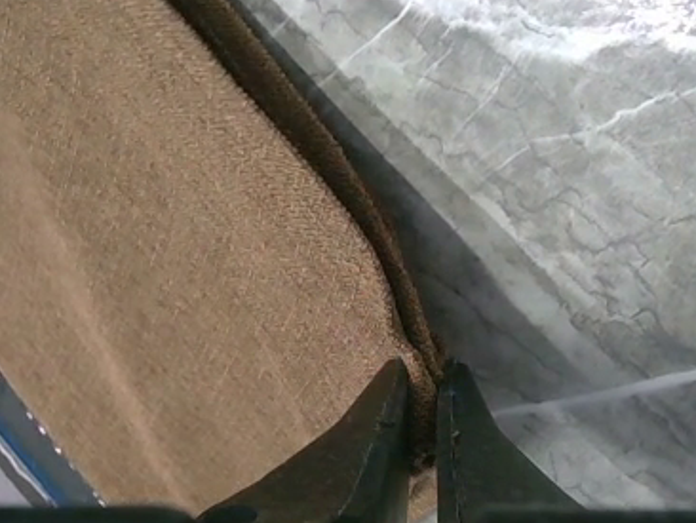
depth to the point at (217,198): 18.8cm
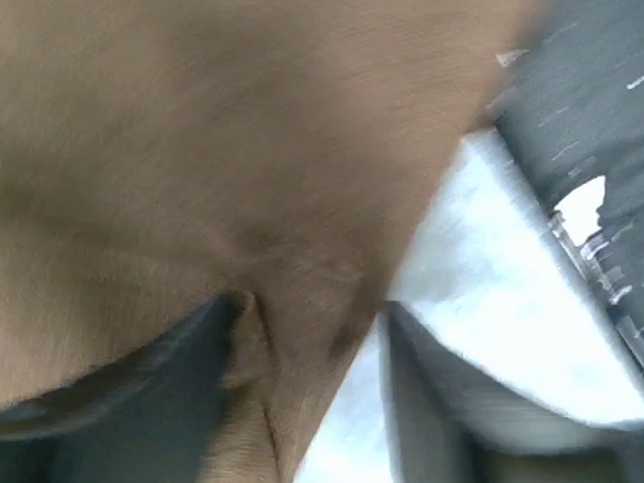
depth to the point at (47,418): 7.2cm
